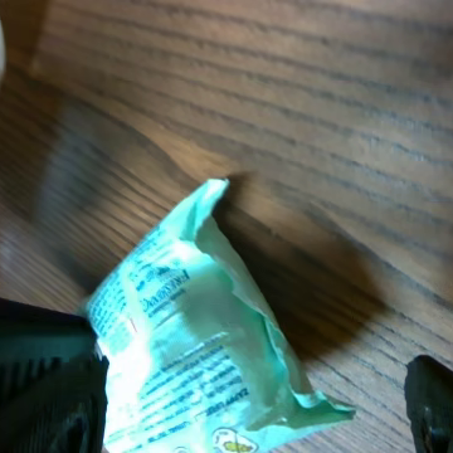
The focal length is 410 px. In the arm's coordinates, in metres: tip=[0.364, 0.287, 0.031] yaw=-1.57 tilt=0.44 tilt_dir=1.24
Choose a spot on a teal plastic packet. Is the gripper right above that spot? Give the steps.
Teal plastic packet: at (210, 391)
Going straight down, the gripper lands at: (291, 339)
Gap right in the image ~ -0.019 m
Gap up in the image ~ -0.016 m
Image right, in the arm's axes = (cos(yaw), sin(yaw)) = (cos(-1.57), sin(-1.57)) = (0.001, -1.000)
Image up, in the arm's axes = (-sin(yaw), cos(yaw)) = (1.000, 0.001)
Move = gap right * image right + gap up * image up = -0.019 * (0.001, -1.000) + (-0.016) * (1.000, 0.001) = (-0.016, 0.019) m
Target = tip + move = (0.364, 0.287) + (-0.016, 0.019) = (0.348, 0.306) m
Distance to move = sqrt((-0.016)**2 + 0.019**2) = 0.025 m
Lined up (within 0.02 m)? 0.025 >= 0.02, so no
